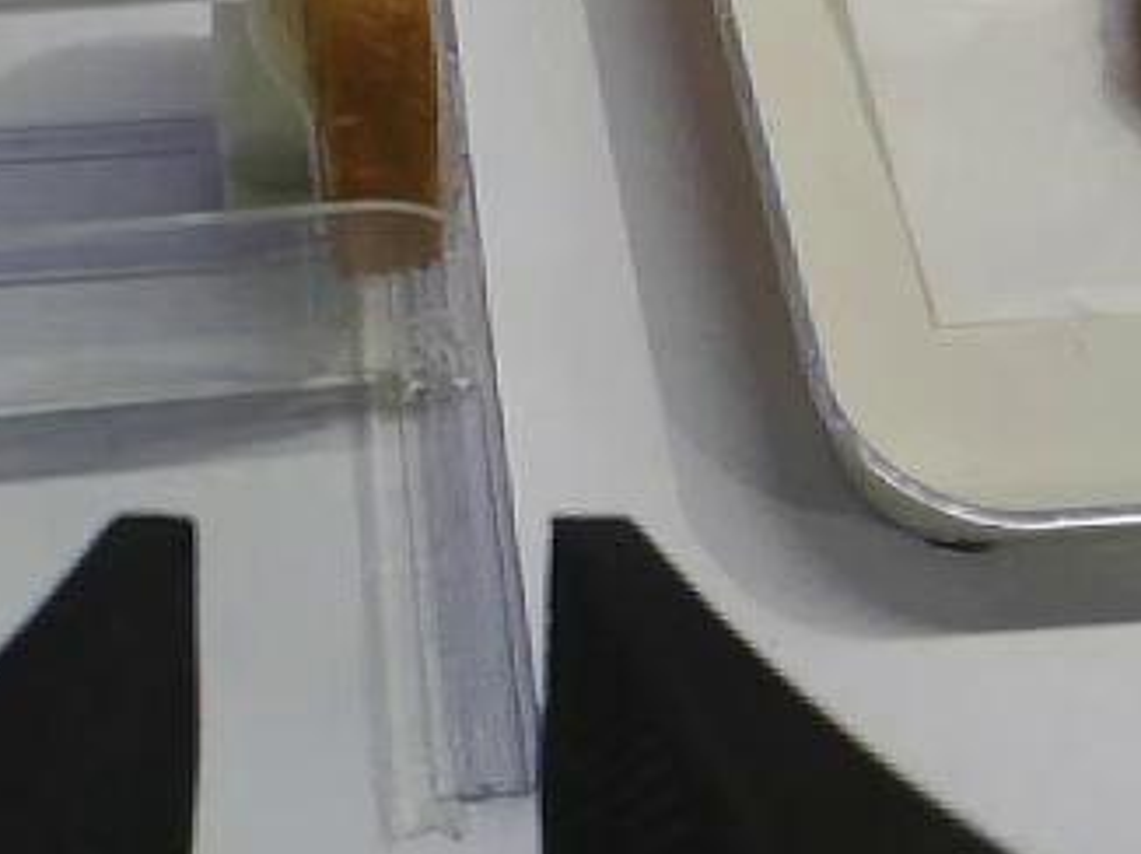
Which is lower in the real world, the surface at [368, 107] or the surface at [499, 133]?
The surface at [499, 133]
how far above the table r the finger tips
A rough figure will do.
Approx. 0.16 metres
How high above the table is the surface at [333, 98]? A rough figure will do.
Approx. 0.08 metres
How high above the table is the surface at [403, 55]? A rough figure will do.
Approx. 0.08 metres
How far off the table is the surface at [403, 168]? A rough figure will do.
Approx. 0.06 metres
